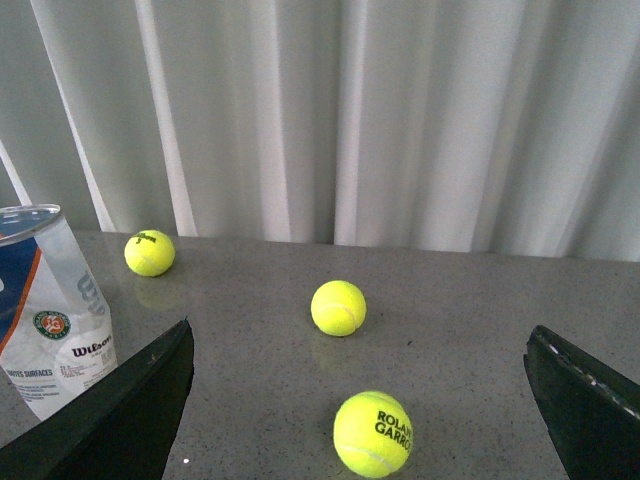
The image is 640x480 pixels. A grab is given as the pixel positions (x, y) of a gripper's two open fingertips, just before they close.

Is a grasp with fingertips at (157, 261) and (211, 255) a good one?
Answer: No

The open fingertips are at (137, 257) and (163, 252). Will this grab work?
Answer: No

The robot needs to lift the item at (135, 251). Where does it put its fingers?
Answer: [[118, 261], [181, 248]]

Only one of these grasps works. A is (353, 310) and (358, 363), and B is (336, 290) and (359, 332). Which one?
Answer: B

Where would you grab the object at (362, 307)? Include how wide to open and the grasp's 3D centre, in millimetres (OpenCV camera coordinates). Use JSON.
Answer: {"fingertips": [[308, 319], [369, 306]], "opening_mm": 79, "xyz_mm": [24, 83, 487]}

